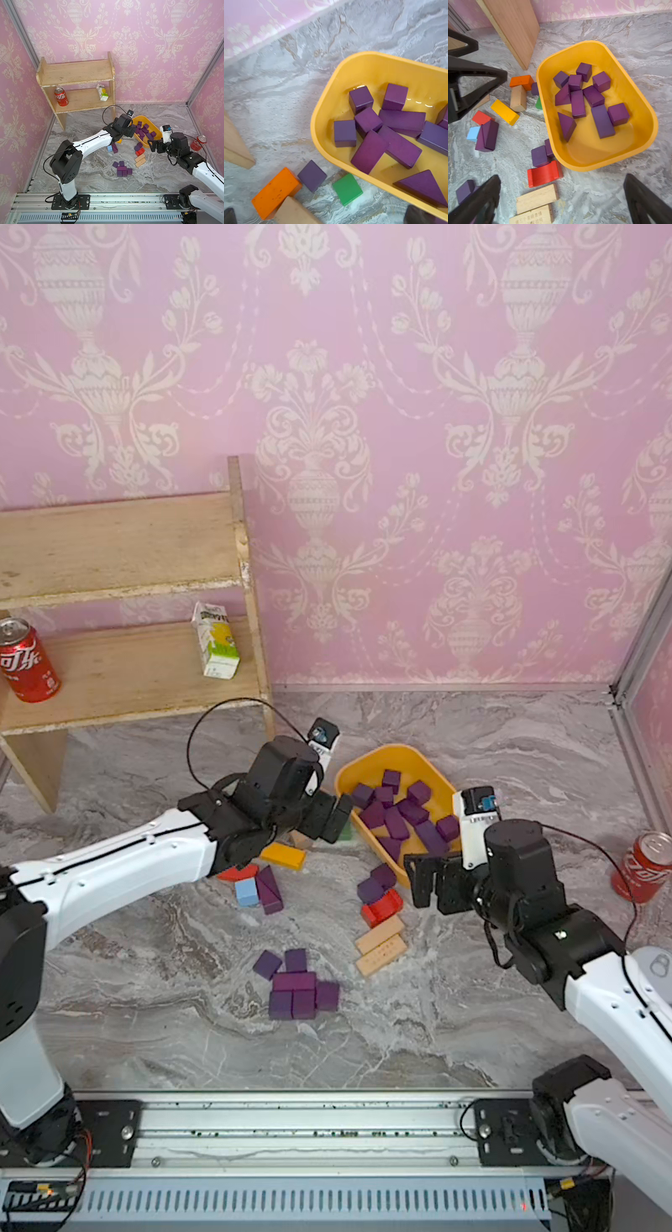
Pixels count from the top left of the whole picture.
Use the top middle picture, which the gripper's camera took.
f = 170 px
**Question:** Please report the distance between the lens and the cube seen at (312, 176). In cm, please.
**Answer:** 23.8 cm

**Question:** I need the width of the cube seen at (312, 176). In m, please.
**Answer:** 0.032 m

